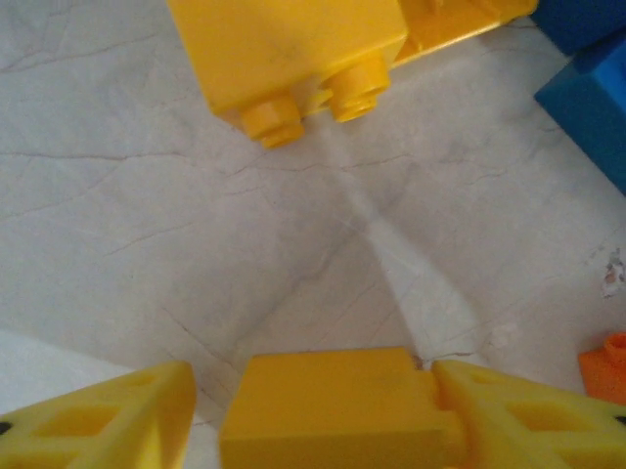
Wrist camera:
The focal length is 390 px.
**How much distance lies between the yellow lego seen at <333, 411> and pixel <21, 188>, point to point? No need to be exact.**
I'd say 89 mm.

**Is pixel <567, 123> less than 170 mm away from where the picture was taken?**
yes

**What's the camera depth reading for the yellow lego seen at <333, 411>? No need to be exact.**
It's about 66 mm away.

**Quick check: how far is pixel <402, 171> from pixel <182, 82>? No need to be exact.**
approx 54 mm

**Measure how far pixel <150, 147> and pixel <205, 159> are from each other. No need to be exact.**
I'd say 14 mm.

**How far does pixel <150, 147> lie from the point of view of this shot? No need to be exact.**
Around 90 mm.

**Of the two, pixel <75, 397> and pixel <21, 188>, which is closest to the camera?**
That's pixel <75, 397>.

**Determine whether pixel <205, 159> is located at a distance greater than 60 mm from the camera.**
yes

